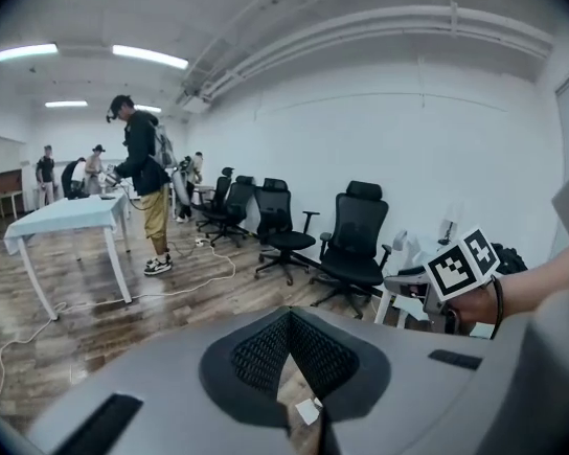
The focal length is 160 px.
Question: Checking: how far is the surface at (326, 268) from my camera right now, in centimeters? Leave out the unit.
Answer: 116.8

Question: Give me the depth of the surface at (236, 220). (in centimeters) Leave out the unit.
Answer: 242.4

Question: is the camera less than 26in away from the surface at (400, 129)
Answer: No

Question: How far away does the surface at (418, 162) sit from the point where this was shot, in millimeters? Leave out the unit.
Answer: 1135

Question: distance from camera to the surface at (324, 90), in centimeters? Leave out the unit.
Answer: 162.7

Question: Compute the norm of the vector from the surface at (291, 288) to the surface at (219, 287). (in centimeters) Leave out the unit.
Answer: 70.4

